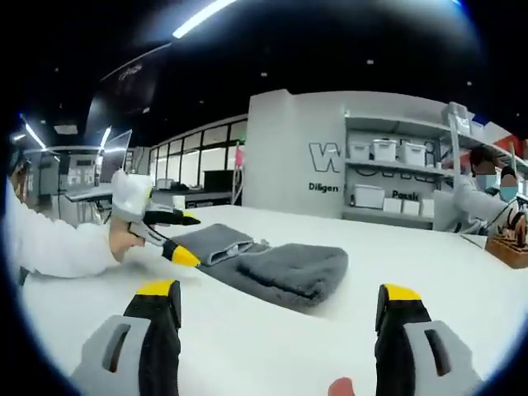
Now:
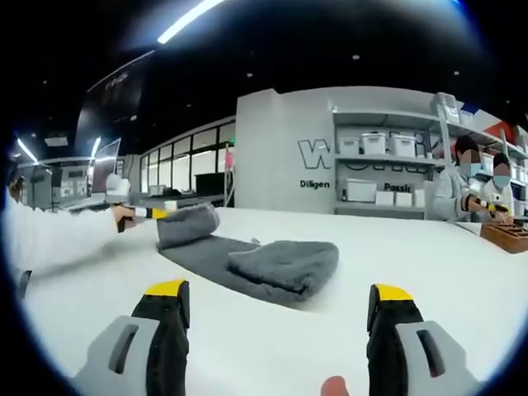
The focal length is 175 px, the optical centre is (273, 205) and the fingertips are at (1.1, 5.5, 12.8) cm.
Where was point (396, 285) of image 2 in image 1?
[405, 285]
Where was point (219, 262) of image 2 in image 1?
[228, 263]
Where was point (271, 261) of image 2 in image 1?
[281, 264]
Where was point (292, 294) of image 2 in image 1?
[302, 299]
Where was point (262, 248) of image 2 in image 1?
[272, 250]
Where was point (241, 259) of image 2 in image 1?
[251, 260]
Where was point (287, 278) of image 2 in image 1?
[298, 283]
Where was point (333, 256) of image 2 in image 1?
[343, 263]
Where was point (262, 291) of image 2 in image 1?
[272, 294]
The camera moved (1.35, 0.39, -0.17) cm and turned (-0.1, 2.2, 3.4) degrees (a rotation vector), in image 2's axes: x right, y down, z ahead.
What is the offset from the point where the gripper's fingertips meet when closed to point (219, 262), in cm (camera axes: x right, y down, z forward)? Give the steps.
Match in image 1: (228, 263)
Lens distortion: small
Without the rotation = (228, 263) rotated by (0.1, -2.2, -3.4) degrees = (224, 266)
Parallax in x = 224 − 219 = 5 px, too small to triangulate
Estimated depth ≈ 30.6 cm
Right of the camera ≈ -10.2 cm
Down from the camera ≈ 10.7 cm
Offset = (right, down, depth) − fingertips = (-10.2, 10.7, 30.6) − (1.1, 5.5, 12.8) = (-11.3, 5.2, 17.8) cm
Between the fingers? no
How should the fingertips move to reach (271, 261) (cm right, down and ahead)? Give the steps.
Match in image 1: (281, 264)
Lens distortion: small
Without the rotation = (281, 264) rotated by (0.1, -2.2, -3.4) degrees = (278, 263)
Parallax in x = 278 − 271 = 7 px, too small to triangulate
Estimated depth ≈ 29.8 cm
Right of the camera ≈ -0.4 cm
Down from the camera ≈ 9.8 cm
Offset = (right, down, depth) − fingertips = (-0.4, 9.8, 29.8) − (1.1, 5.5, 12.8) = (-1.5, 4.3, 17.0) cm
Between the fingers? no
